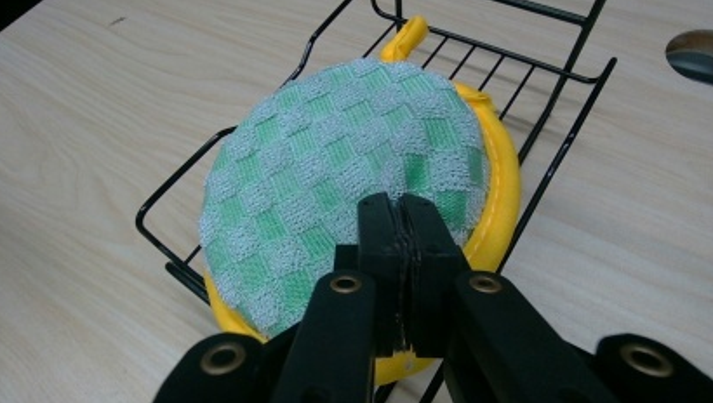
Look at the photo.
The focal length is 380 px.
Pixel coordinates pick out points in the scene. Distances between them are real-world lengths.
Kindly provide the distance between the spot at <546, 151> and the spot at <559, 301>.
Answer:
Approximately 8.7 cm.
How far away does the green checked scrubber at pixel <339, 176> sit from the point where this was shot?
Answer:
Approximately 12.3 cm.
From where this photo was taken, how far away is the spot at <444, 332>?
Answer:
Approximately 7.7 cm.
I need to know which of the spot at <559, 301> and the spot at <533, 54> is farther from the camera.
Answer:
The spot at <533, 54>.
Does the spot at <190, 56> appear closer to the camera than the spot at <59, 325> in this picture?
Answer:
No.
depth from camera for the spot at <546, 151>
Answer:
Approximately 21.7 cm.
What's the camera's distance to the spot at <571, 171>?
Answer:
Approximately 20.9 cm.
